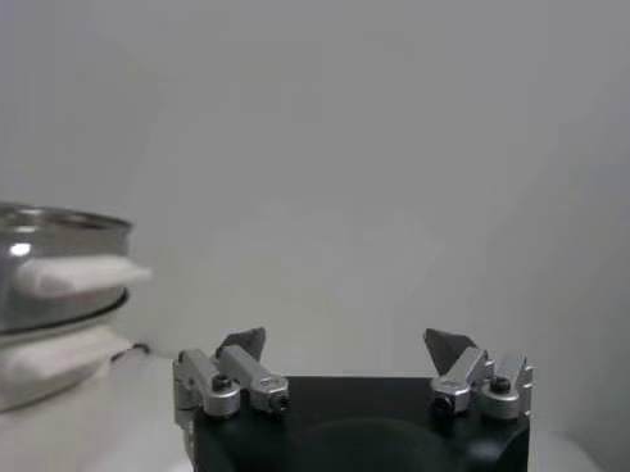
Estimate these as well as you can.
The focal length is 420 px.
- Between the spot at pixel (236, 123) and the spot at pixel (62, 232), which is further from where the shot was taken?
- It would be the spot at pixel (236, 123).
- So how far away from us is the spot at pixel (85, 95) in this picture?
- About 67.9 centimetres from the camera.
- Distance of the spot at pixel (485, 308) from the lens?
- The depth is 58.3 centimetres.
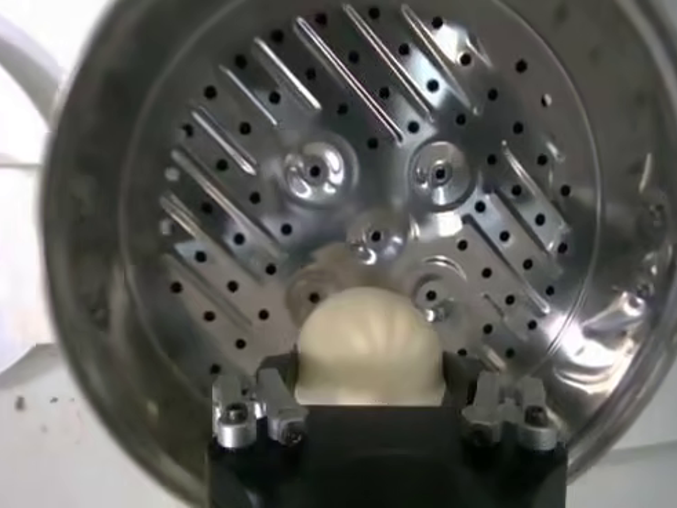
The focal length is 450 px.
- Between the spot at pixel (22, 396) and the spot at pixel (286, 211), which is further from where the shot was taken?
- It would be the spot at pixel (22, 396).
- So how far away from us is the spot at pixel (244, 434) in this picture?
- About 14.2 centimetres from the camera.
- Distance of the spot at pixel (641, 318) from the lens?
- The depth is 23.3 centimetres.
